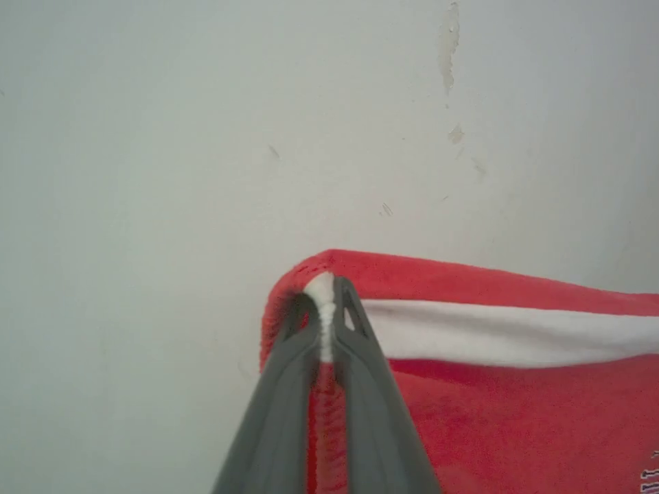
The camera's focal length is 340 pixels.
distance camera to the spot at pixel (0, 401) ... 314 millimeters
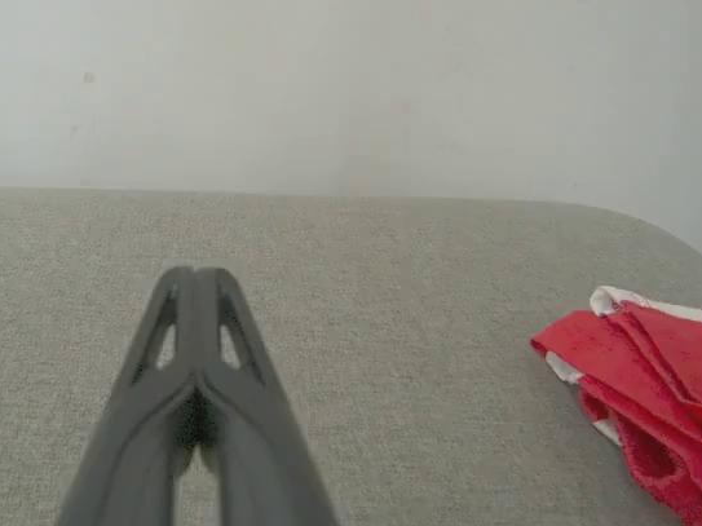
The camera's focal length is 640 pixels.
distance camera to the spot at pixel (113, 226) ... 369 millimeters
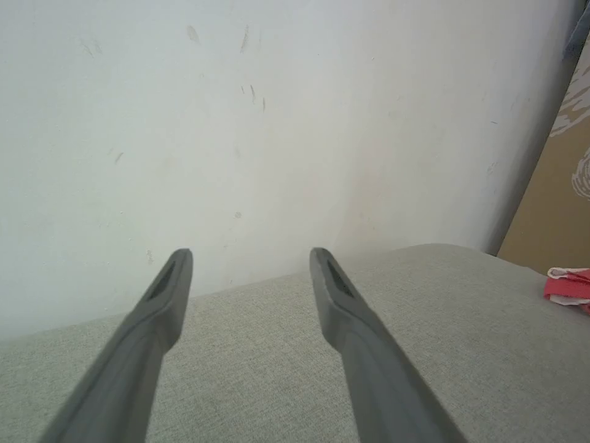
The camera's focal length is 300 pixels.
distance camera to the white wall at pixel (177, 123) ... 337 millimeters
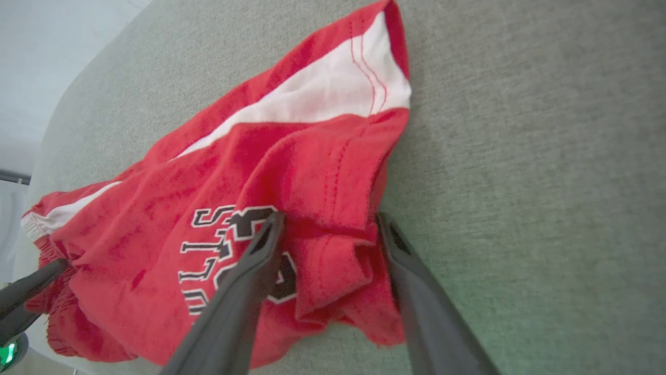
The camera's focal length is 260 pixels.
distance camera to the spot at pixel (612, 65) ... 80 millimeters
